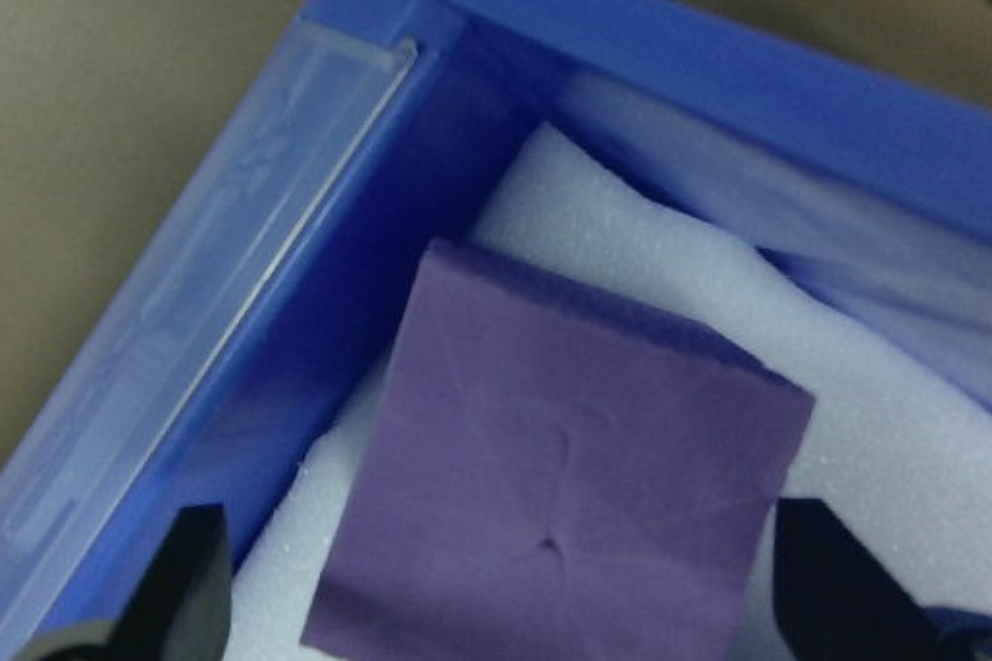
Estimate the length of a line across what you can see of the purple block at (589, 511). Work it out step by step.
Physical size ≈ 5.8 cm
Edge pixels: (368, 440), (753, 564)
Apparent size = √((753 − 368)² + (564 − 440)²) = 404 px
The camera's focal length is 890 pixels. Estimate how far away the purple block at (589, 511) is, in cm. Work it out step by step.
Depth = focal length × physical size ÷ apparent size = 890 × 5.8 ÷ 404 = 12.8 cm
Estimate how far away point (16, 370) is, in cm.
22.9
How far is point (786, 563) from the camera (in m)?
0.135
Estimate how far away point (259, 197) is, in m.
0.153
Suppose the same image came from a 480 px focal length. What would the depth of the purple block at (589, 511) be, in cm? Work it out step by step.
Depth = focal length × physical size ÷ apparent size = 480 × 5.8 ÷ 404 = 6.9 cm
